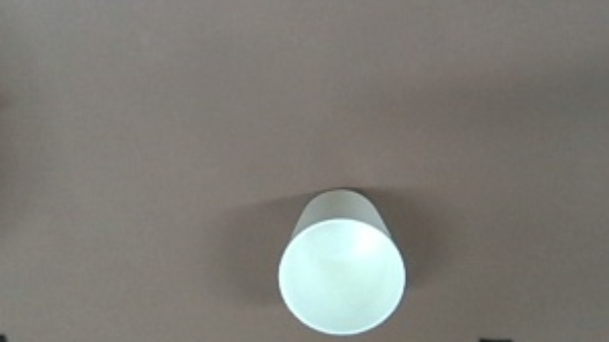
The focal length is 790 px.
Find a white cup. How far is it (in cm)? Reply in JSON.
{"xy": [341, 273], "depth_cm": 47.8}
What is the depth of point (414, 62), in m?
0.54
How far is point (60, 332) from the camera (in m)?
0.59
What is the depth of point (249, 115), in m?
0.55
